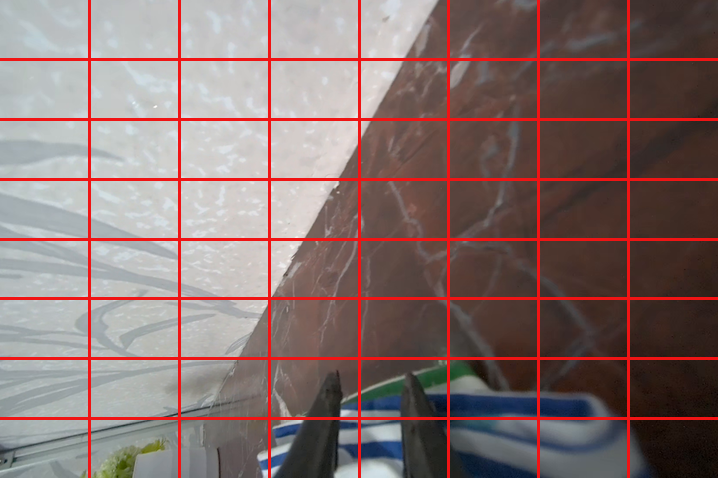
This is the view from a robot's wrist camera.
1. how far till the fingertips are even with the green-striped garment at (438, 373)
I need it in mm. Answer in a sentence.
Measured along the approach axis, the fingertips are short of the green-striped garment at (438, 373) by 6 mm.
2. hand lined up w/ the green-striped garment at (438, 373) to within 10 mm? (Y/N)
N
